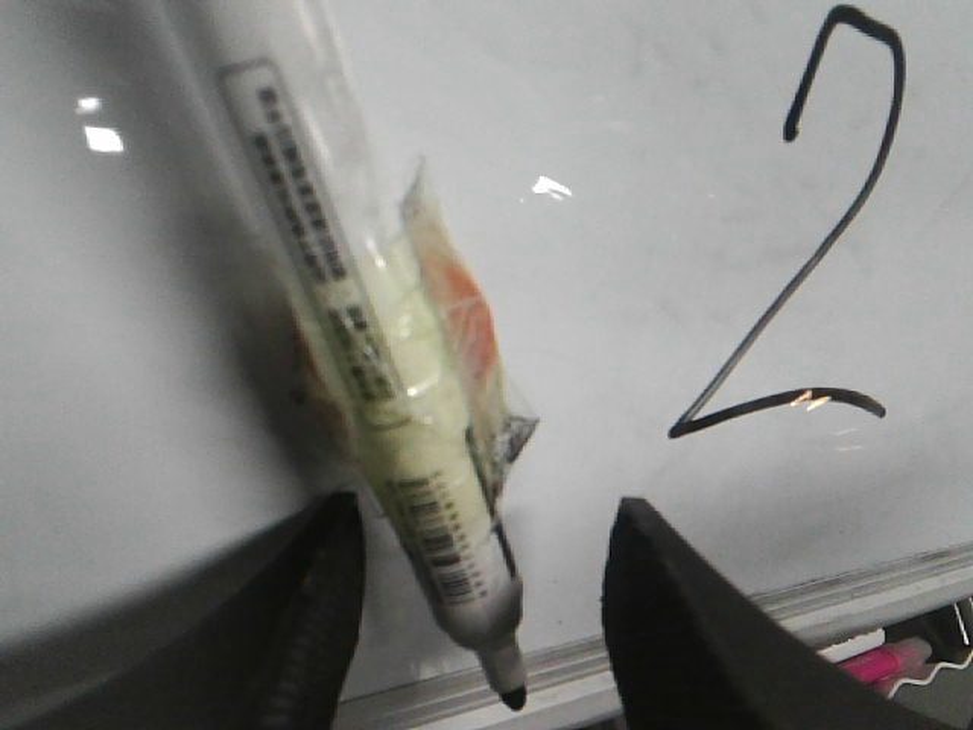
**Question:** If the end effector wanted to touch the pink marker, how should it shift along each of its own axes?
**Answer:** Right: 248 millimetres, down: 257 millimetres and forward: 247 millimetres

